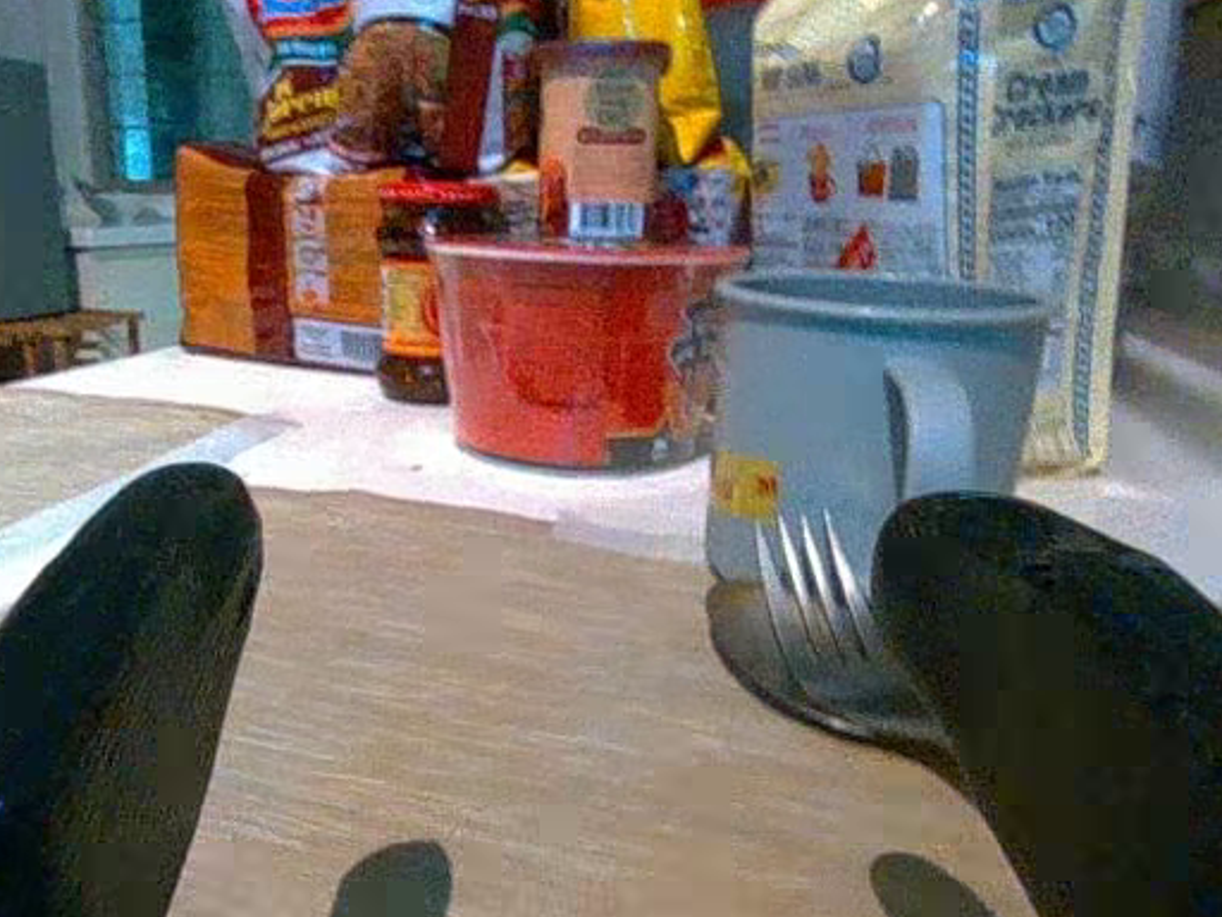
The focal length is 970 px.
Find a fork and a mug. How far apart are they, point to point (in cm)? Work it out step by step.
Fork: at (865, 700), depth ≈ 19.2 cm
Mug: at (879, 390), depth ≈ 21.4 cm
Gap in the image plane ≈ 6.4 cm
Depth gap = 21.4 - 19.2 = 2.2 cm
Distance = sqrt(gap in the image plane^2 + depth gap^2) = sqrt(6.4^2 + 2.2^2) = 6.8 cm
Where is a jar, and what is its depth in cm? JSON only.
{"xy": [418, 208], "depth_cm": 45.8}
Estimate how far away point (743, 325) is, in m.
0.242
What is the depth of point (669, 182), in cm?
46.0
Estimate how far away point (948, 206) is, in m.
0.336
